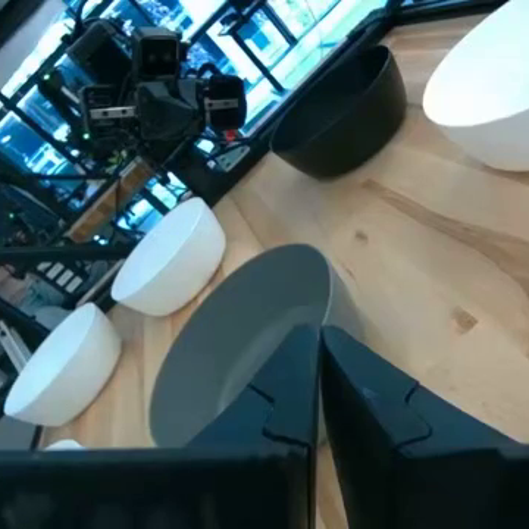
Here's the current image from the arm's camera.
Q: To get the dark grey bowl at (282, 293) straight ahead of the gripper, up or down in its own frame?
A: down
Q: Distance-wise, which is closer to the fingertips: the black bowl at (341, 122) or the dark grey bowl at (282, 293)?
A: dark grey bowl
